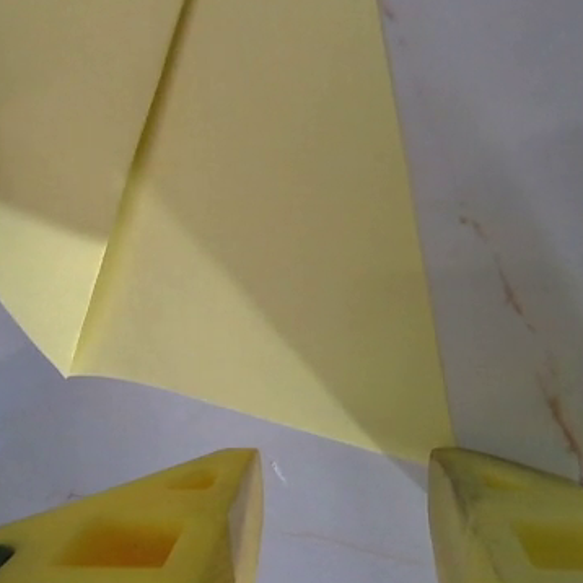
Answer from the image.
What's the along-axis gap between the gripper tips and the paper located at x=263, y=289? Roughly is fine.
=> Depth-wise, along the approach, the paper located at x=263, y=289 lies in front of the fingers by 2 cm.
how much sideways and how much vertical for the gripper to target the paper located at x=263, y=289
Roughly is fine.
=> Lining the jaws up with the paper located at x=263, y=289 requires a translation of 1 cm left and 2 cm up.
